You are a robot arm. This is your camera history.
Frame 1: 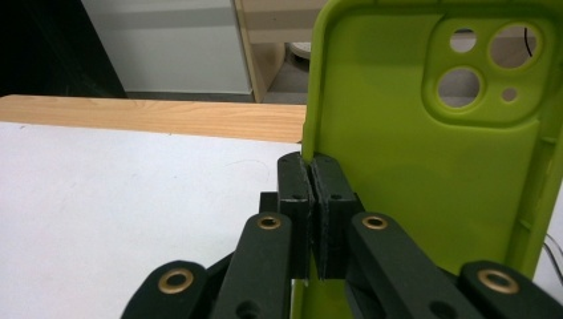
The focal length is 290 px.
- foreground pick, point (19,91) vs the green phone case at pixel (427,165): green phone case at pixel (427,165)
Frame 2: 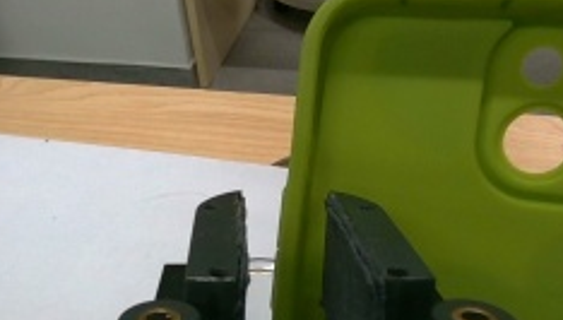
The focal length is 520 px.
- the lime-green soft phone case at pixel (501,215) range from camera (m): 0.108
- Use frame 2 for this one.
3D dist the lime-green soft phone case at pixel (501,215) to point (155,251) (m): 0.155
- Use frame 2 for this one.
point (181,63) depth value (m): 1.471
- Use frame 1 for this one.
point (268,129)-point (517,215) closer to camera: point (517,215)
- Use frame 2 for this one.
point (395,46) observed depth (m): 0.110
